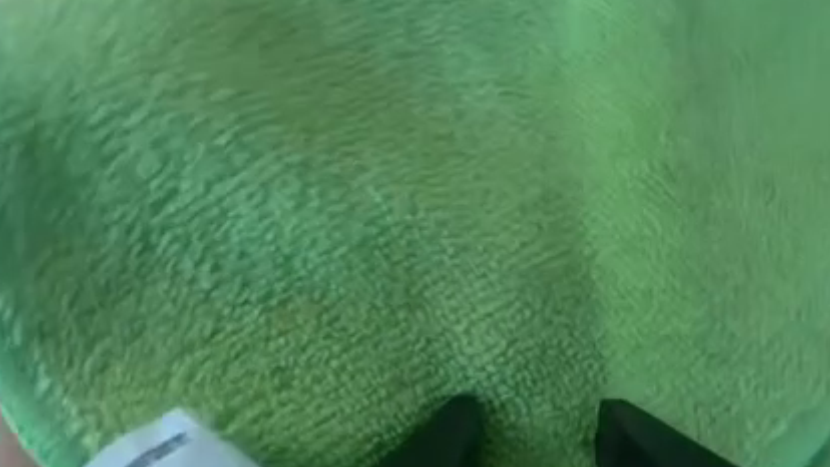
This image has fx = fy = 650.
Operator question: how far should I jog the arm left/right and up/down to center on the green towel at (504,211)?
(A) left by 1 cm, then up by 3 cm
(B) left by 1 cm, then down by 3 cm
(A)
How far should I advance the hand so its fingertips are level with the green towel at (504,211)?
(A) 11 cm
(B) 6 cm
(C) 23 cm
(D) 3 cm
(D)
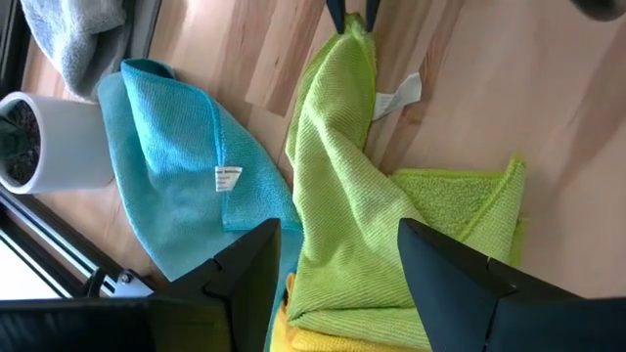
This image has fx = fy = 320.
How far should I advance the hand so its fingertips are level with the light blue microfibre towel at (186,186)?
(A) 15 cm
(B) 31 cm
(A)
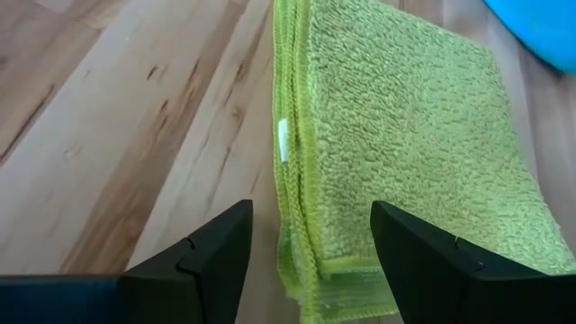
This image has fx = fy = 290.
How far should I advance the hand so its fingertips are level with the white tag at (283,145)?
(A) 2 cm
(B) 6 cm
(C) 4 cm
(A)
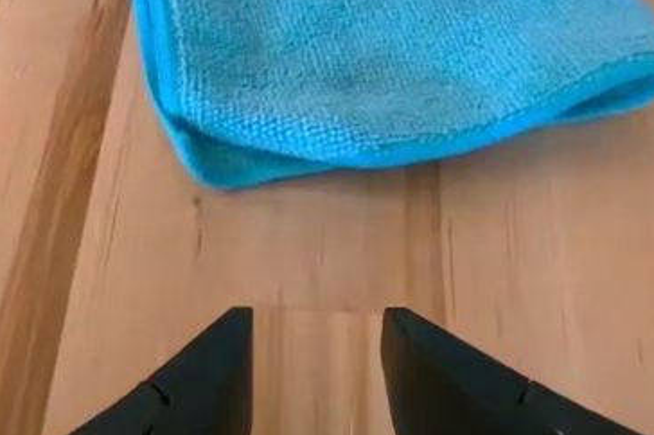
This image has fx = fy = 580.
How far should I advance the hand so its fingertips are level with the light blue microfiber towel at (387,33)?
(A) 8 cm
(B) 4 cm
(A)
